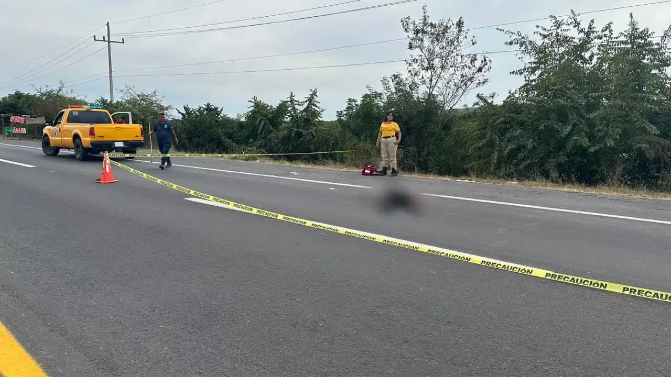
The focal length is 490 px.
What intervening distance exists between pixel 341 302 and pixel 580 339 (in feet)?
5.81

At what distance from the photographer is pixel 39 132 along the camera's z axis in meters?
43.6

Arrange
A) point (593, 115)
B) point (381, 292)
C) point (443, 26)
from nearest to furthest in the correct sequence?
point (381, 292) < point (593, 115) < point (443, 26)

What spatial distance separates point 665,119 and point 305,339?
12623mm

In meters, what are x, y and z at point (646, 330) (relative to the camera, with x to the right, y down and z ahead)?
(2.22, 1.02, 3.47)

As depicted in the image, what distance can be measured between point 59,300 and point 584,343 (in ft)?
13.2

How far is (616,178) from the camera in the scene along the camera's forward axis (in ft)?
40.7

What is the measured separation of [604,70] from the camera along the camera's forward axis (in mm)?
13117

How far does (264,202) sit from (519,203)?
4628 millimetres

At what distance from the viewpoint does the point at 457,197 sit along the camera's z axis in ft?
31.0

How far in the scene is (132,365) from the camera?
3.01 m

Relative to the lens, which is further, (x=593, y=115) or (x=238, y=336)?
(x=593, y=115)

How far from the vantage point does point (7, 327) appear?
349 centimetres

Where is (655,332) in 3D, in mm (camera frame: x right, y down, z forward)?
(2261, 1022, 3436)

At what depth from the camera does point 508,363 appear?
3.04m

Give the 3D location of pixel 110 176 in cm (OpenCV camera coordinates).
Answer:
(-525, -29, 1133)

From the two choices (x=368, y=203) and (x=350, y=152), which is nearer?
(x=368, y=203)

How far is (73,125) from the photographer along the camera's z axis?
17484 millimetres

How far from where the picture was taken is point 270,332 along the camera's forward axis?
3455 millimetres

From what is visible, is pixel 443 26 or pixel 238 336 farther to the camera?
pixel 443 26

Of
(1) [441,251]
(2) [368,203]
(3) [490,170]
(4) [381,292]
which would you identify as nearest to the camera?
(4) [381,292]

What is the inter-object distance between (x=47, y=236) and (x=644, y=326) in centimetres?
646

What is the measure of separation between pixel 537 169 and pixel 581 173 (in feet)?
4.01
